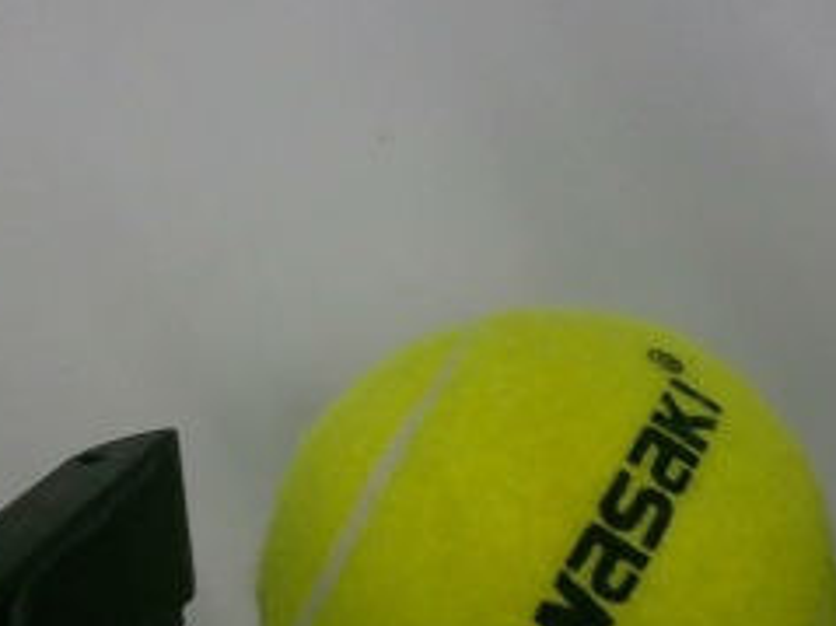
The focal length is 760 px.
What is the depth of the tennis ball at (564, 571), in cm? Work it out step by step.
True span ≈ 5.7 cm
Edges: (260, 571), (834, 571)
Apparent span = 834 − 260 = 574 px
Distance = focal length × true span / apparent span = 760 × 5.7 / 574 = 7.5 cm
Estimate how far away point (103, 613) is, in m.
0.07
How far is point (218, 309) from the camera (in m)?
0.13
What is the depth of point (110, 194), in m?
0.13
